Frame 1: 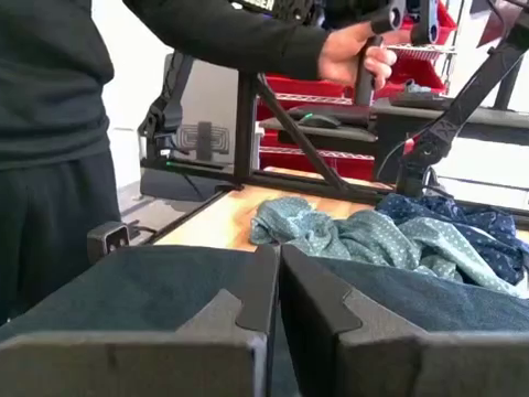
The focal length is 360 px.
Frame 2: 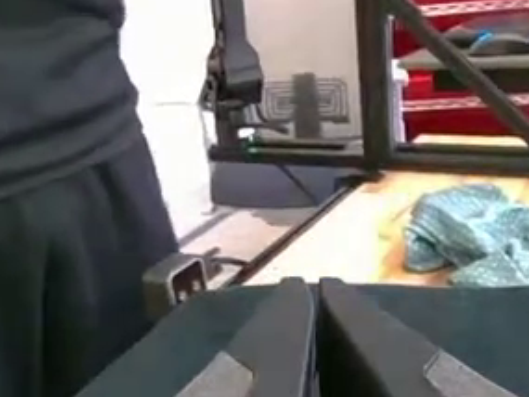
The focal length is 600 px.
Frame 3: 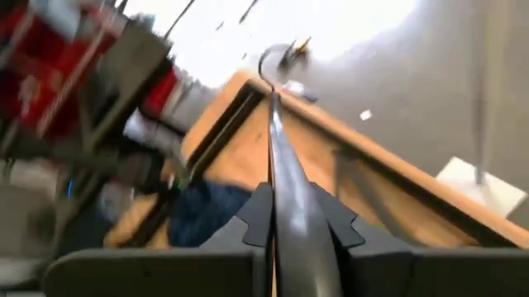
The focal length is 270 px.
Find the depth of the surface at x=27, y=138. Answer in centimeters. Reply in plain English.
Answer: About 53 cm from the camera.
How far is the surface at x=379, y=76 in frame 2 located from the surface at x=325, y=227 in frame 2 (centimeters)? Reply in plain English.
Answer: Around 24 cm.
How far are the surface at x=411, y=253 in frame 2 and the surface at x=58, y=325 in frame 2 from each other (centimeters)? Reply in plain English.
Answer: They're about 29 cm apart.
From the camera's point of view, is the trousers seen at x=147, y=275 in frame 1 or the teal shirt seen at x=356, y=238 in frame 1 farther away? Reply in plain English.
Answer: The teal shirt.
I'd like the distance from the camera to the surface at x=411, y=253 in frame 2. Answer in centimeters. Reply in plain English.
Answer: About 51 cm.
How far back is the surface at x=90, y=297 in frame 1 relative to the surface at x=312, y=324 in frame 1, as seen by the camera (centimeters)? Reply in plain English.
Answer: Roughly 23 cm.
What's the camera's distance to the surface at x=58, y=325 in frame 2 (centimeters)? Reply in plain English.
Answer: 42 cm or so.
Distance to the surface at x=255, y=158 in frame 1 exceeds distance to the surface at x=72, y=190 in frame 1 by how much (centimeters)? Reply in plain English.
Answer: The gap is 42 cm.
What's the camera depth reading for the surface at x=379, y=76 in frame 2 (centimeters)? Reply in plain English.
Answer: It's about 76 cm away.
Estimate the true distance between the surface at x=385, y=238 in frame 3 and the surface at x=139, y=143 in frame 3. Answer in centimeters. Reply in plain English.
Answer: Approximately 103 cm.
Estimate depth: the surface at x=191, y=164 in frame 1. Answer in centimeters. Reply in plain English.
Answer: That's 90 cm.
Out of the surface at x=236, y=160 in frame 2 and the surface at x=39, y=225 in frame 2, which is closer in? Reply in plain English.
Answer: The closer one is the surface at x=39, y=225 in frame 2.
